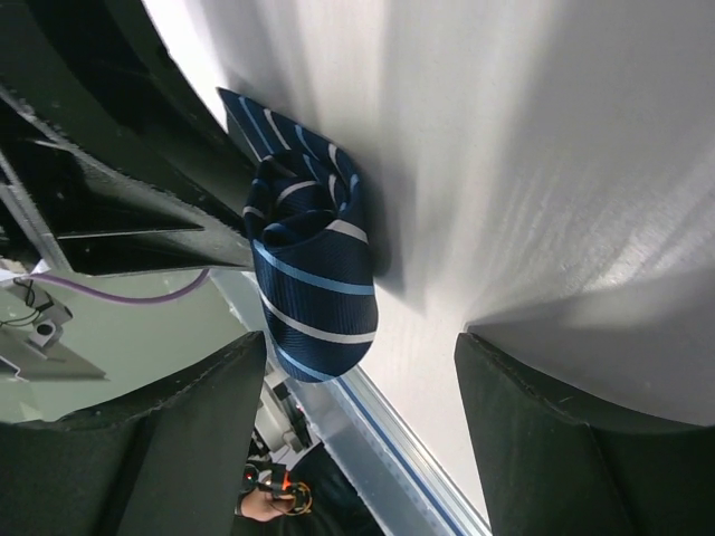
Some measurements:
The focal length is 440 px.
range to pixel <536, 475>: 7.9 cm
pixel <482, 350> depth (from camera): 11.9 cm
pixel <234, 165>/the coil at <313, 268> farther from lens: Pixel <234, 165>
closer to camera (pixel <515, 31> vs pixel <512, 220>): Pixel <515, 31>
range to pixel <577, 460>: 6.4 cm
